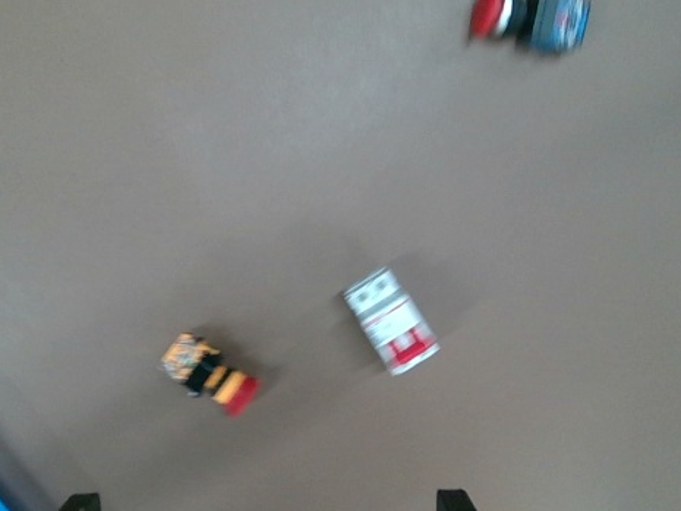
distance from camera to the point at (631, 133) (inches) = 19.0
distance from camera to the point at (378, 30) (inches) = 17.9
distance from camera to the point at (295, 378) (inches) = 19.1
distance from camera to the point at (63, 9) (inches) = 16.9
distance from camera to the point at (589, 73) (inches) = 18.6
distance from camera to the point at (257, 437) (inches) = 19.3
